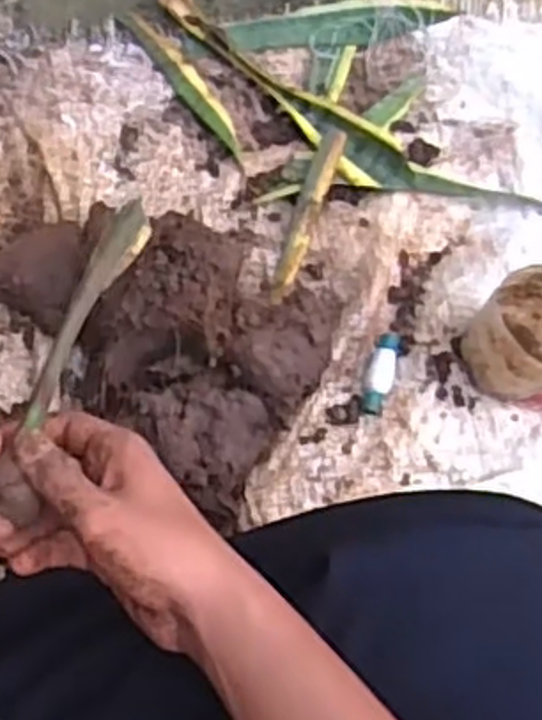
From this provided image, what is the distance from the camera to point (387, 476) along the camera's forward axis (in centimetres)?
71.8

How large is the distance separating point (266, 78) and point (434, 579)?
0.433 metres

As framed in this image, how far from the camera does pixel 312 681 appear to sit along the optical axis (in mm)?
434

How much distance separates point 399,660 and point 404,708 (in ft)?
0.067

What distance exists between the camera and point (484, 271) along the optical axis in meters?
0.760

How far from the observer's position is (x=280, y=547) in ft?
1.565

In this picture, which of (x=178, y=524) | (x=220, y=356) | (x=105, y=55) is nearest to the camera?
(x=178, y=524)

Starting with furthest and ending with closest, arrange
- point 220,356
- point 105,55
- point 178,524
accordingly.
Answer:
point 105,55 > point 220,356 > point 178,524

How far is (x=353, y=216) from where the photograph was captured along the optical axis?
765 millimetres

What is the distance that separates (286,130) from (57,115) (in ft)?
0.577

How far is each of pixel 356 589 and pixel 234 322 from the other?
0.753ft

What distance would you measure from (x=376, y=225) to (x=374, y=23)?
0.533 feet

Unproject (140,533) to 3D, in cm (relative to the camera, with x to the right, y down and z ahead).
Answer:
(-6.0, 7.9, 46.0)

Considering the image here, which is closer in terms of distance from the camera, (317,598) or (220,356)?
(317,598)

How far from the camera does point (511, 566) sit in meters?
0.509

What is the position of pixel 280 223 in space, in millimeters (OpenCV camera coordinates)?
(6, -102, 758)

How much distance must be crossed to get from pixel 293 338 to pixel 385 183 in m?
0.157

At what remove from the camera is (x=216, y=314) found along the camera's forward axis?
647mm

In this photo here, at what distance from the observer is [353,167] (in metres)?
0.762

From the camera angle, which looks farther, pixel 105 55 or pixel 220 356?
pixel 105 55

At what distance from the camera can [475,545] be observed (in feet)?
1.665

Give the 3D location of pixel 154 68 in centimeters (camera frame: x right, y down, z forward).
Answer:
(-9.0, -22.7, 77.2)
